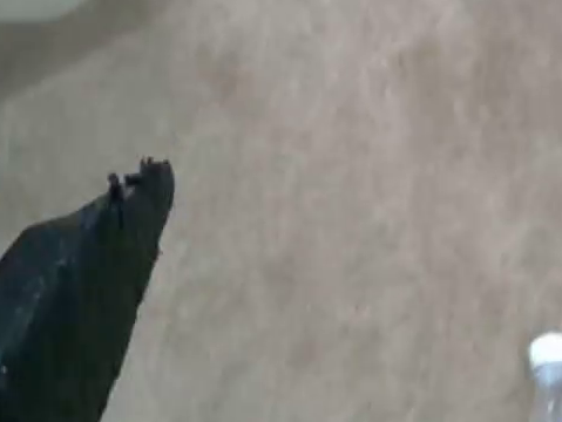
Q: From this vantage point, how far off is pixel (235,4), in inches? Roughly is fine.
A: About 22 inches.
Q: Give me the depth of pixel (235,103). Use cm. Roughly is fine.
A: About 52 centimeters.
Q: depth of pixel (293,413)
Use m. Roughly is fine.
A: About 0.42 meters.
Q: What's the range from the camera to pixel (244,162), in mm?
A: About 498 millimeters.
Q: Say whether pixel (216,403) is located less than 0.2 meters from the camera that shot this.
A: No.
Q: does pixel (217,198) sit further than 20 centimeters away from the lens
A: Yes.
